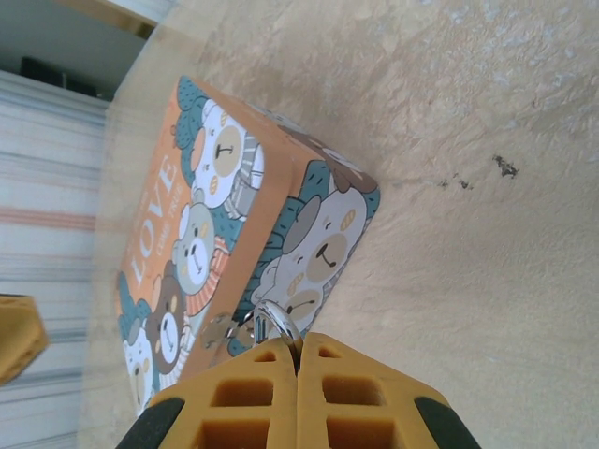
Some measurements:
Pick the nearer of the point at (515, 124) and the point at (363, 80). Answer: The point at (515, 124).
Pick the nearer of the point at (140, 152) and the point at (464, 186). Answer: The point at (464, 186).
Pick the nearer of the point at (358, 108) and the point at (282, 52). Answer: The point at (358, 108).
What distance is the point at (457, 332) from the camera at, in mm? Answer: 146 mm.
How far does the point at (464, 186) sit from the point at (457, 332), in mm? Answer: 59 mm.
